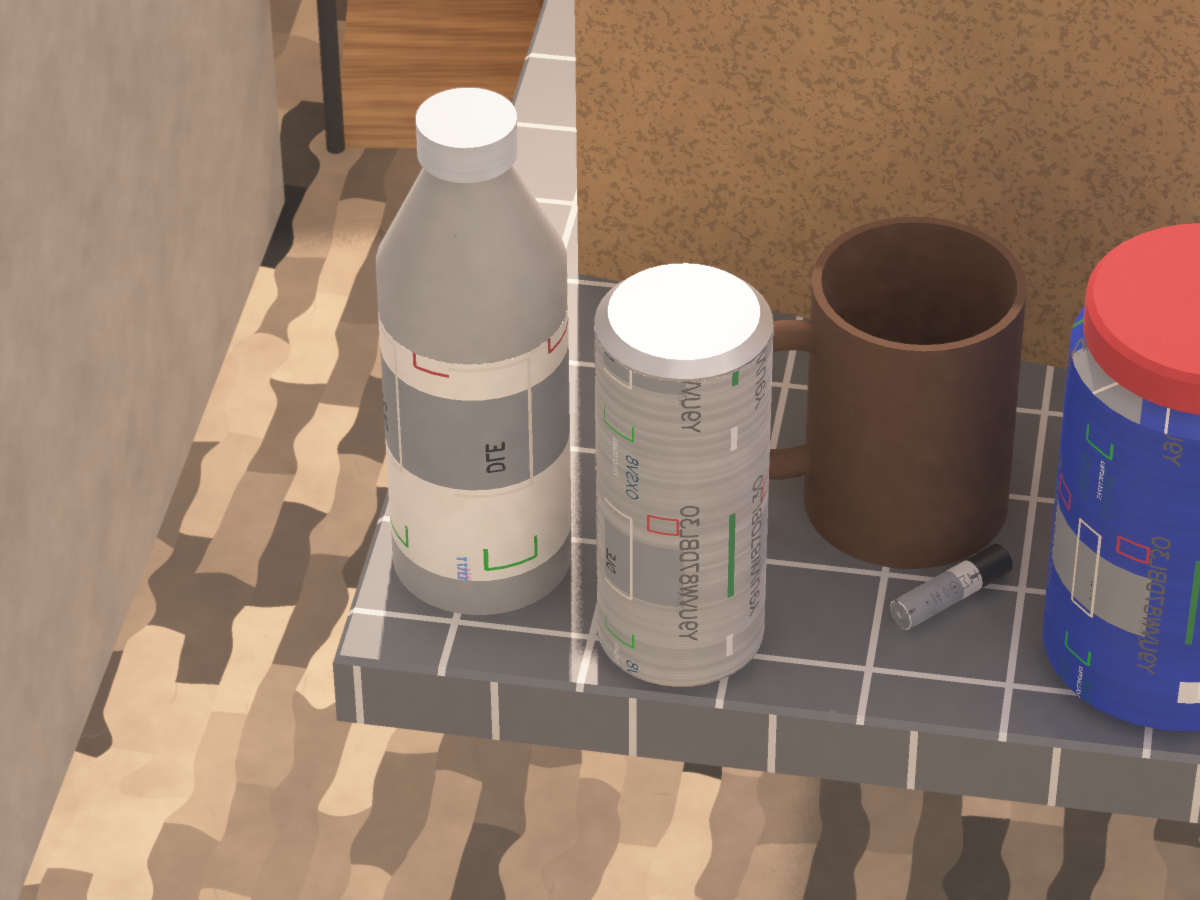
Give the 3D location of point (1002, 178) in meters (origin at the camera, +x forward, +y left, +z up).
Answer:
(1.276, -0.134, 0.090)

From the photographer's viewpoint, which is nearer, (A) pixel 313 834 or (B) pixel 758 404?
(B) pixel 758 404

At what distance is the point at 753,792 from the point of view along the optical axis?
217.4cm

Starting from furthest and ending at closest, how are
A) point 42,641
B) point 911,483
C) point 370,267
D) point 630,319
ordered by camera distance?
point 370,267 → point 42,641 → point 911,483 → point 630,319

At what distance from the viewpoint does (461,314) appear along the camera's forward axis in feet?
3.767

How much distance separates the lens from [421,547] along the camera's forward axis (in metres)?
1.218

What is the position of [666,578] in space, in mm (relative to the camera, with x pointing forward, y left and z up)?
(1168, -20, -39)

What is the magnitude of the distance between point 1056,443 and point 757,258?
0.125 m

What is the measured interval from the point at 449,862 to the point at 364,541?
0.890 feet

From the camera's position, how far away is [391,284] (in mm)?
1158

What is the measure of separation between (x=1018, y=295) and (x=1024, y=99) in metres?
0.082

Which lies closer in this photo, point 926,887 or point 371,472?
point 926,887

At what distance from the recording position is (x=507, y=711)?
1.217 meters

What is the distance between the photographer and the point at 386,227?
256.7cm

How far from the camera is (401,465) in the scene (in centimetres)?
120.2

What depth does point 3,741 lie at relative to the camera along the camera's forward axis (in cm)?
205.4

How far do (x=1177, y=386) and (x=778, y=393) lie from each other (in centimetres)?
23.9
